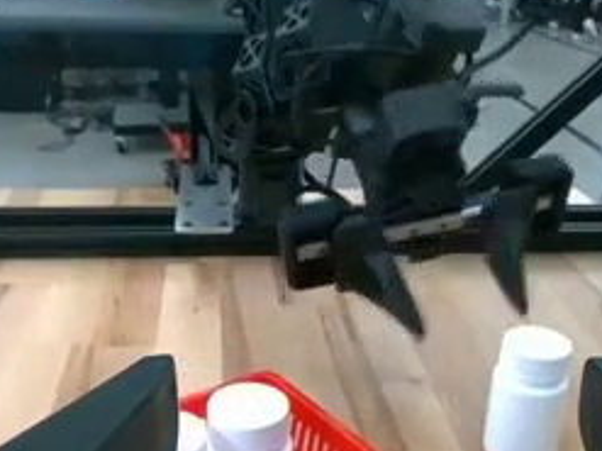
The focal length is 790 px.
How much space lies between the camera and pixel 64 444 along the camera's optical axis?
77 millimetres

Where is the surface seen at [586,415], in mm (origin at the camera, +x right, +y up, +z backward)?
(39, -26, -105)

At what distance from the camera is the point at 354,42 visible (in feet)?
1.73

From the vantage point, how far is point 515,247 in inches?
18.70

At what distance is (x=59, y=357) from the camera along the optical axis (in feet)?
1.69

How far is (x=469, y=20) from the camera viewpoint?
0.51m

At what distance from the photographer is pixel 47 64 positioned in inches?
39.88

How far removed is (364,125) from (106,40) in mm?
575

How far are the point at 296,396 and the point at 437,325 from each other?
0.22 meters

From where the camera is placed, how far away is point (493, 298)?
2.030 ft

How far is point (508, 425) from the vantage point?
414mm

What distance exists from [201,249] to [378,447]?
0.29m

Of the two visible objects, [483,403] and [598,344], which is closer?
[483,403]

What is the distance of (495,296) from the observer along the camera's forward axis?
0.62 metres

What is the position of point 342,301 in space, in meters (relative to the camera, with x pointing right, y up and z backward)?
(0.032, -0.058, -0.605)

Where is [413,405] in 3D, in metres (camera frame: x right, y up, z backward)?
(0.068, -0.110, -0.475)

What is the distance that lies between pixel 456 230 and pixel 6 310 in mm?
325

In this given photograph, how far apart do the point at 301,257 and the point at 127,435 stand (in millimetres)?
410

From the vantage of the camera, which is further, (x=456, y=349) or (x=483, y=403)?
(x=456, y=349)

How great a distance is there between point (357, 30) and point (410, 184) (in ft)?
0.38
